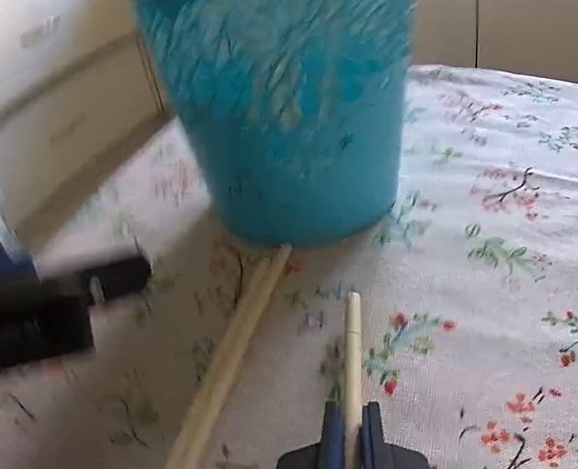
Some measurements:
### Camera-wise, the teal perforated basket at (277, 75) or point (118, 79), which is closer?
The teal perforated basket at (277, 75)

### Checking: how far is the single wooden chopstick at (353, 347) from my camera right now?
14.1 cm

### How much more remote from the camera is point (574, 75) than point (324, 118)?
66.5 cm

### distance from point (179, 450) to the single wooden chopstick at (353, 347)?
7.0 cm

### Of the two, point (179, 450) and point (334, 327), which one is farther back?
Point (334, 327)

